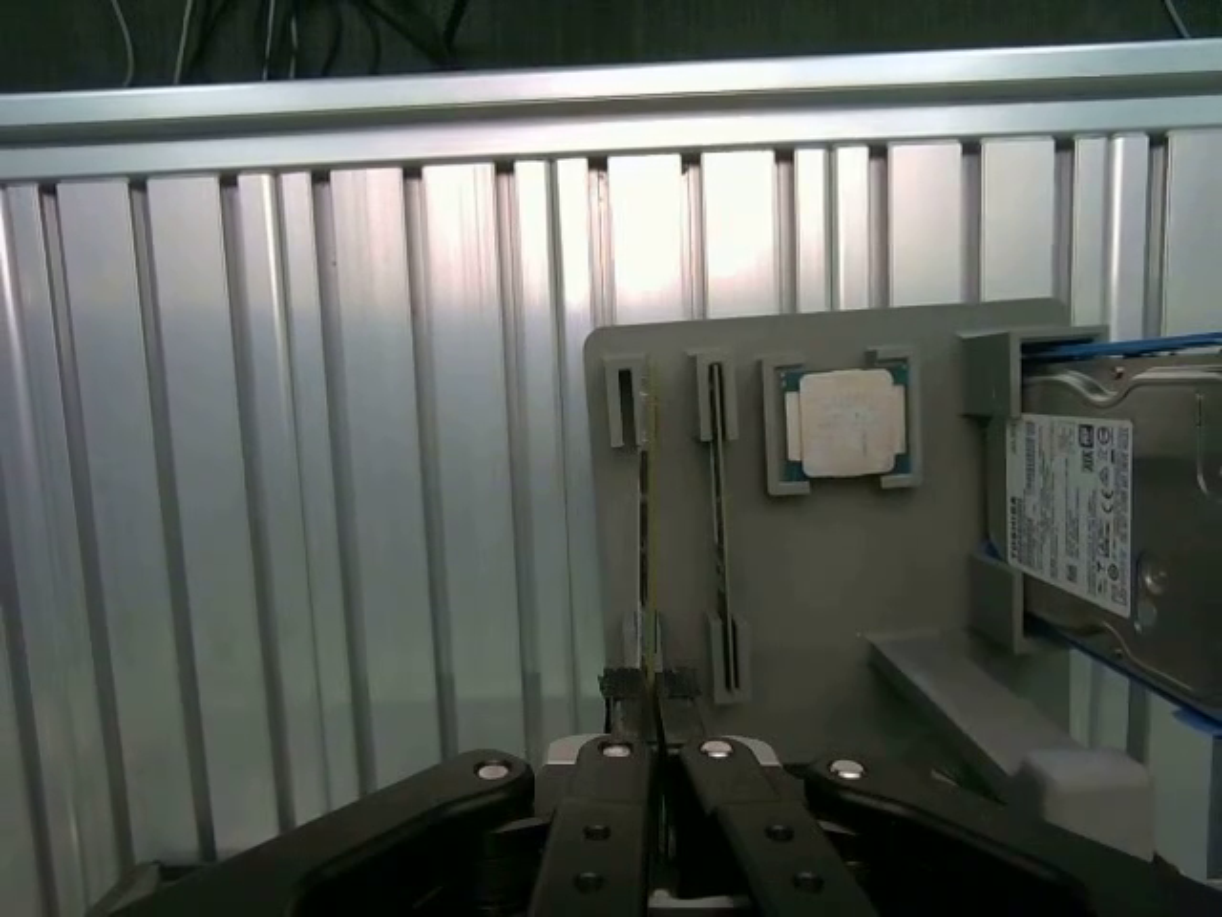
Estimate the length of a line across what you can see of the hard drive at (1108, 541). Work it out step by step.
Real span ≈ 10.4 cm
Opposite edges: (1108, 344), (1108, 660)
Span in pixels = 660 - 344 = 316 px
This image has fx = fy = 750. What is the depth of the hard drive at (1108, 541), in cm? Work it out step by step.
Distance = focal length × real span / span in pixels = 750 × 10.4 / 316 = 24.7 cm
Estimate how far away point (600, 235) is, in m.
0.323
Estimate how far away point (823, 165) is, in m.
0.318
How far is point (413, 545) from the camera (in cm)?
33.5
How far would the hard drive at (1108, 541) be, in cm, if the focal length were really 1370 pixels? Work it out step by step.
Distance = focal length × real span / span in pixels = 1370 × 10.4 / 316 = 45.1 cm
